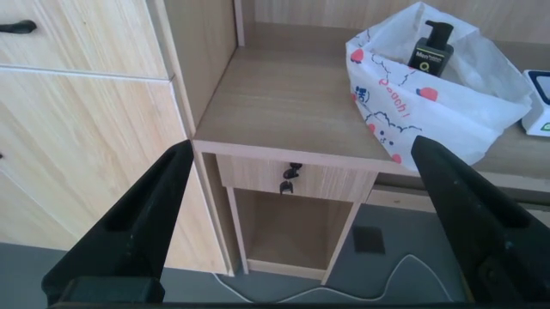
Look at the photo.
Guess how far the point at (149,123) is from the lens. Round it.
Depth: 0.46m.

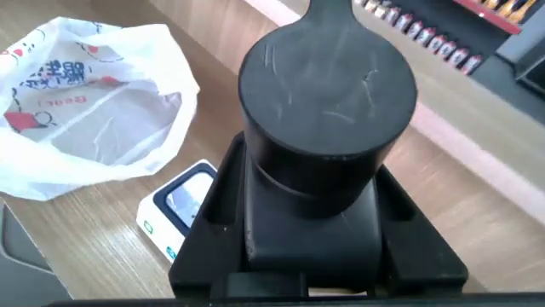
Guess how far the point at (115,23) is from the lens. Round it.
Depth: 0.63m.

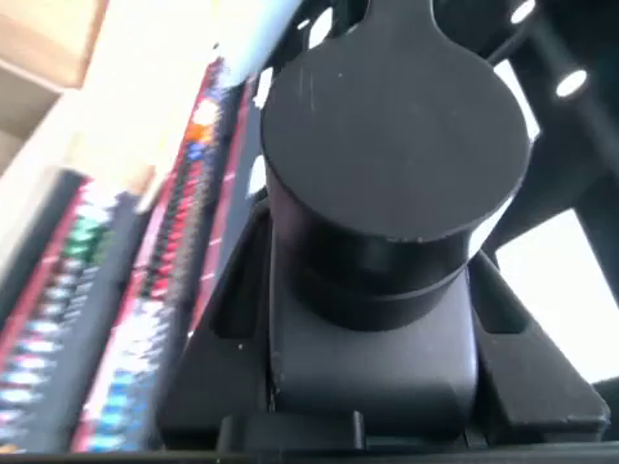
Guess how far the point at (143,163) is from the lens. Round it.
Depth: 0.84m.

